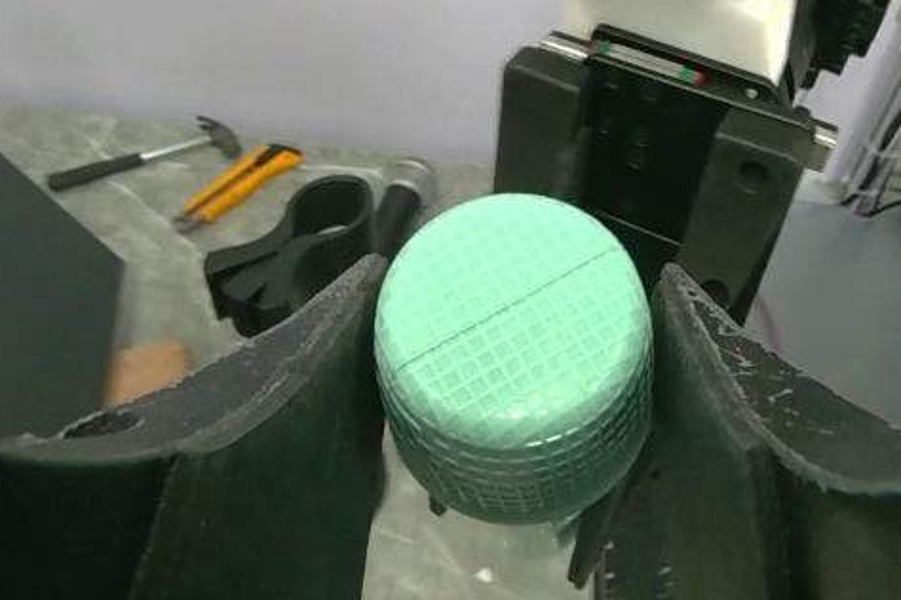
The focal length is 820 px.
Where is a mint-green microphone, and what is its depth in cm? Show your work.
Pixel: (512, 319)
Edges: (513, 194), (513, 523)
Size in pixels = 523 − 194 = 329 px
Actual size ≈ 4.6 cm
Distance = focal length × actual size / size in pixels = 820 × 4.6 / 329 = 11.5 cm
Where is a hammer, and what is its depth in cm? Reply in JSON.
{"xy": [219, 137], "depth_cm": 81.3}
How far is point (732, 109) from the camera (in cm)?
19.6
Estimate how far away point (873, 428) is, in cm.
7.8
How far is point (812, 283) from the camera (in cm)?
79.3
